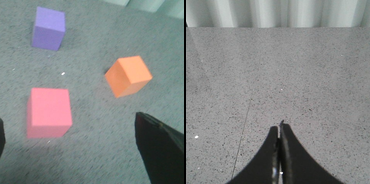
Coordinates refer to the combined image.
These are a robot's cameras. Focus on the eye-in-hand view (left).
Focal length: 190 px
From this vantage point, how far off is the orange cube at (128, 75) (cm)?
Estimated at 36.9cm.
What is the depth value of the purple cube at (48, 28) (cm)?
Somewhere near 37.5cm.
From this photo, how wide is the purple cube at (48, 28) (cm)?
6.1cm or so.
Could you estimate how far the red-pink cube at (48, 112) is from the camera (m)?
Its depth is about 0.278m.
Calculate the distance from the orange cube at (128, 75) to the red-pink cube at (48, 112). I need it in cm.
Just about 18.3cm.
